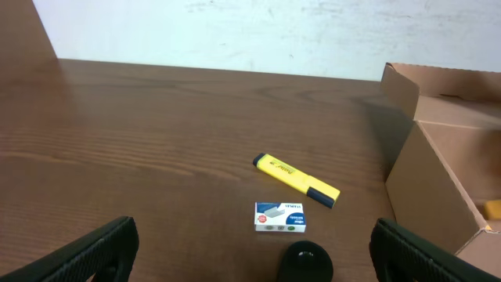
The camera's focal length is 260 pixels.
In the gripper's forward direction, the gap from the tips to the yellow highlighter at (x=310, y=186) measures 18 cm.
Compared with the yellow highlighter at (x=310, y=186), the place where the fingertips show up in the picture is lower.
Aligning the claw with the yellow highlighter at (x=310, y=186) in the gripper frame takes 7 cm right and 11 cm down.
